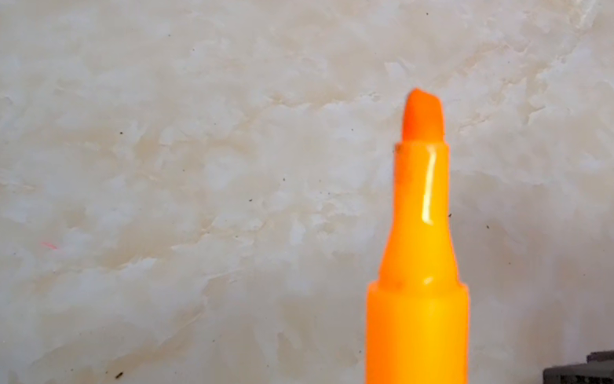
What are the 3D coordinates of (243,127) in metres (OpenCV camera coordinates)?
(-0.035, -0.035, 0.331)

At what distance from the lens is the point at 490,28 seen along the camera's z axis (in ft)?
1.331

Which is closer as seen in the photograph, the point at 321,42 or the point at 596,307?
the point at 596,307

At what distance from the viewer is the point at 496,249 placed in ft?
0.977

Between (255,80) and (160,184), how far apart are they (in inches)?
3.56

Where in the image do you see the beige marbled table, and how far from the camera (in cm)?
(164,66), 35.2 cm

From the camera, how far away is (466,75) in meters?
0.374

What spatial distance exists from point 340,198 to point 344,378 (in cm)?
9.8

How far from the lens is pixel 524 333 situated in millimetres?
271

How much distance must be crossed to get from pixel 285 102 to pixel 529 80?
0.184 metres

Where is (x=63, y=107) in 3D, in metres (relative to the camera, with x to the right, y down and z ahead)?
(-0.130, -0.043, 0.329)

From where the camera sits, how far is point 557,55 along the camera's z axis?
397 mm

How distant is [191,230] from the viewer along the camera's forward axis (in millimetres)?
292

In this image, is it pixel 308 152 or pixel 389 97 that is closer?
pixel 308 152

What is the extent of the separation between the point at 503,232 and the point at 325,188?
110 mm

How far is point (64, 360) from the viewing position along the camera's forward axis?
10.02 inches

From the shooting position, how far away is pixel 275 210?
302mm

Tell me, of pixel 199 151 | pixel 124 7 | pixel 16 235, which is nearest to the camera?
pixel 16 235
